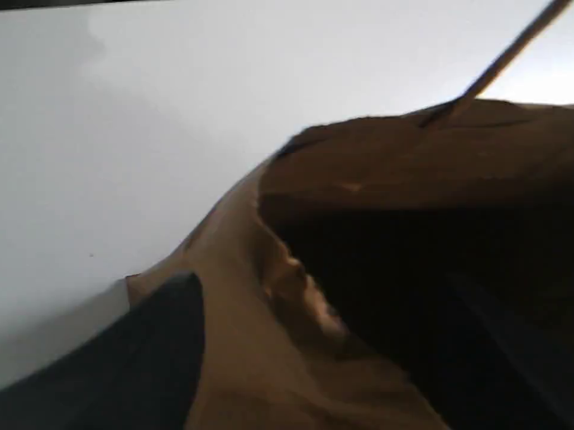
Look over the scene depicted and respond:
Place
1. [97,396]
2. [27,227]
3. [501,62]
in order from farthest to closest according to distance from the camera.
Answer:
[501,62] > [27,227] > [97,396]

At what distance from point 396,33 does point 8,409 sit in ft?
1.328

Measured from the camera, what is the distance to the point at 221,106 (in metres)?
0.355

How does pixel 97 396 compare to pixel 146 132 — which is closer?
pixel 97 396

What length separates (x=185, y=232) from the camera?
329mm

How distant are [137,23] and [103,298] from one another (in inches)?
6.90

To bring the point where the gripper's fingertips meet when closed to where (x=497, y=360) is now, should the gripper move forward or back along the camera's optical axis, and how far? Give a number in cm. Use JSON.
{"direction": "back", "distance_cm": 3.4}

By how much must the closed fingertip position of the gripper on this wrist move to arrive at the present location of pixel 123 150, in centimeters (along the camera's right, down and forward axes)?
(-10.6, -6.1, 20.6)

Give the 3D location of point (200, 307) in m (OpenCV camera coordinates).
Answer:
(-0.019, 0.020, 0.119)

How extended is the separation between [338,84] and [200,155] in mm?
119

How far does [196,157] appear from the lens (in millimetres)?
341

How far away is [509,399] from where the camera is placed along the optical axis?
8.4 centimetres

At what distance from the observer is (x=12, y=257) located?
298 mm

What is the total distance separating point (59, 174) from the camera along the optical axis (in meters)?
0.315

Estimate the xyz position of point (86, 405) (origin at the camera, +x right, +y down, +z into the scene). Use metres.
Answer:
(-0.024, 0.023, 0.069)

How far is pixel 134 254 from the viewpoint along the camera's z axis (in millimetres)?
317

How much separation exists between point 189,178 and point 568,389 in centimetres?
28.7

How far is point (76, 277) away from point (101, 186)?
5.4 centimetres

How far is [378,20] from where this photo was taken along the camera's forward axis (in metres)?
0.414

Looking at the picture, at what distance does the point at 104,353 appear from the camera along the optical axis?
8.5cm

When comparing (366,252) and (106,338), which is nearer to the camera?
(106,338)

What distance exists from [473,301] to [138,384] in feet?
0.201

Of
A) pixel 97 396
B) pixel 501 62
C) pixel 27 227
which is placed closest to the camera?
pixel 97 396

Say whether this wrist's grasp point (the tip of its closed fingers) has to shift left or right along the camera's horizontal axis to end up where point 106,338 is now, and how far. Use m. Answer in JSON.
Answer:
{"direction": "left", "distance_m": 0.037}

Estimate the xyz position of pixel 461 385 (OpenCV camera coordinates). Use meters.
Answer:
(0.034, 0.033, 0.106)

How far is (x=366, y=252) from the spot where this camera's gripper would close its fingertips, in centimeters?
24.2
